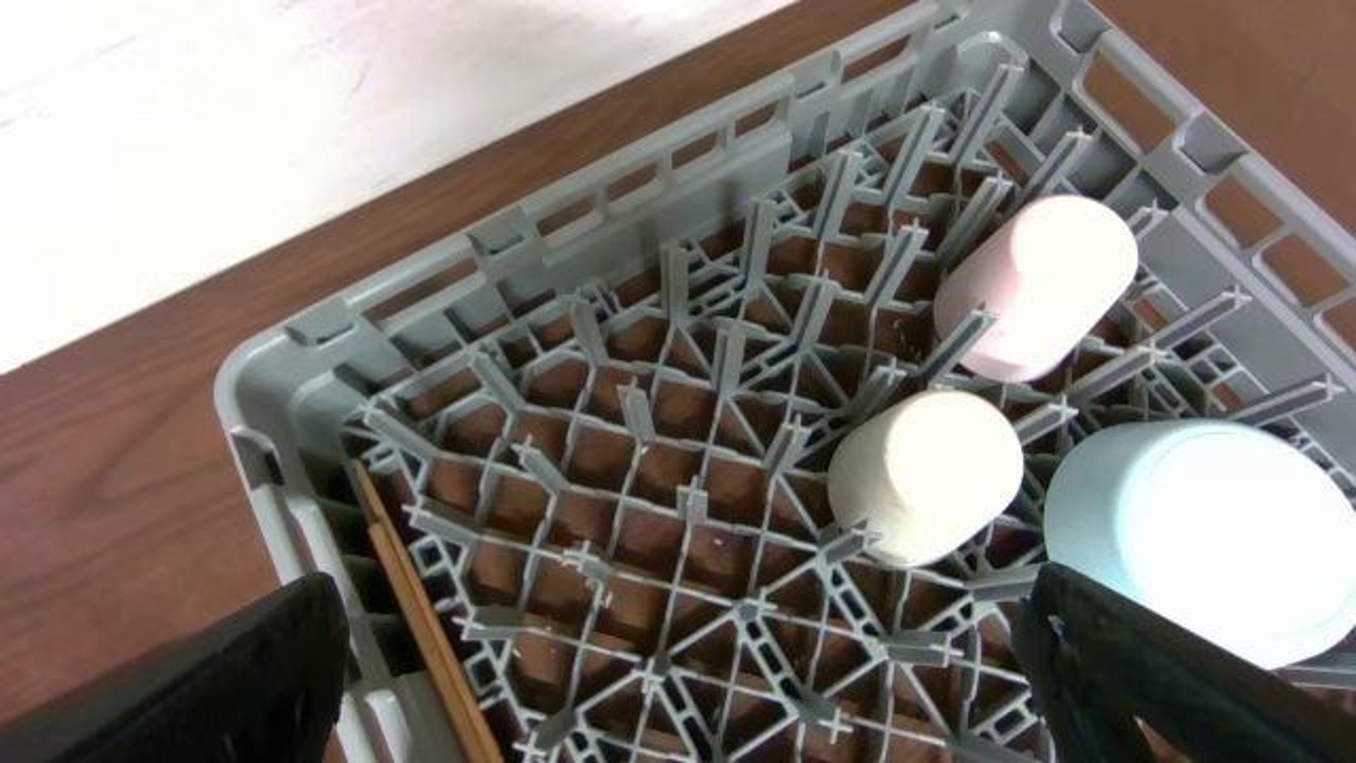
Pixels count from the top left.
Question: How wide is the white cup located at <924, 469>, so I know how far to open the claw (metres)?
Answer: About 0.08m

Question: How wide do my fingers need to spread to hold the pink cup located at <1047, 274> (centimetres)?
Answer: About 6cm

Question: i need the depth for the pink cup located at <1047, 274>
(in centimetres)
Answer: About 31cm

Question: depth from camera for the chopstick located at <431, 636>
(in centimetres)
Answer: About 34cm

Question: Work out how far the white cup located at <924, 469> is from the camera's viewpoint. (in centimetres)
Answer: About 28cm

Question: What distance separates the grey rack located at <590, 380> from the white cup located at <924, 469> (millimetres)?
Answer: About 193mm

